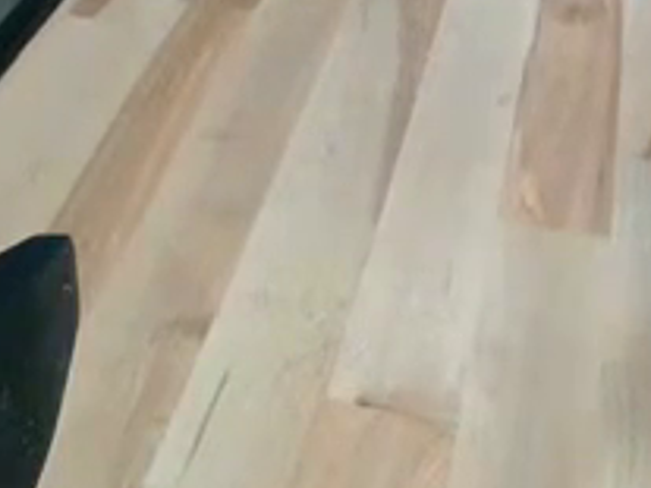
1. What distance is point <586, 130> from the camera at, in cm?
43.3
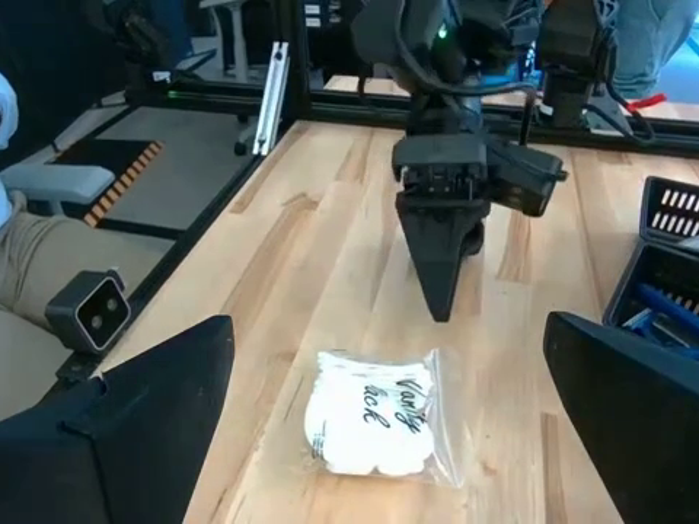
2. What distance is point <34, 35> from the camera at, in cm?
246.0
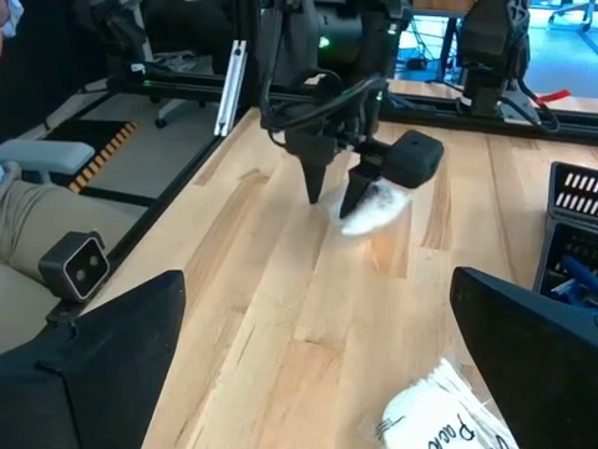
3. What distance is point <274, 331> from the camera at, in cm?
34.4
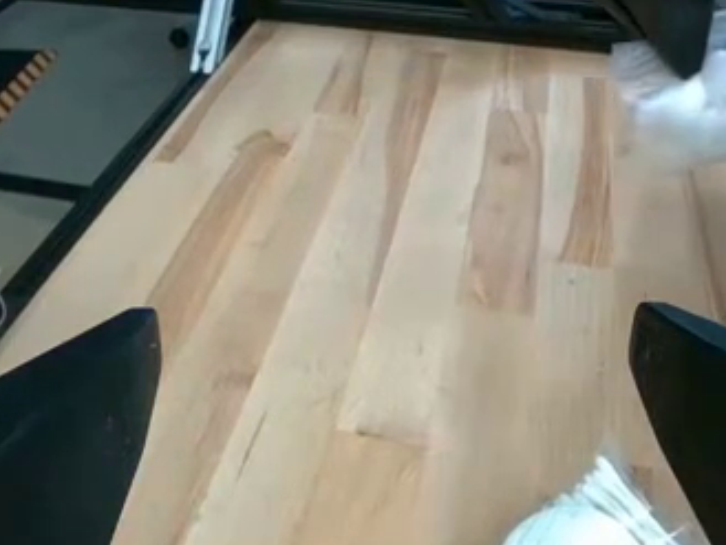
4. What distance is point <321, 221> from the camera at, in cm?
45.3
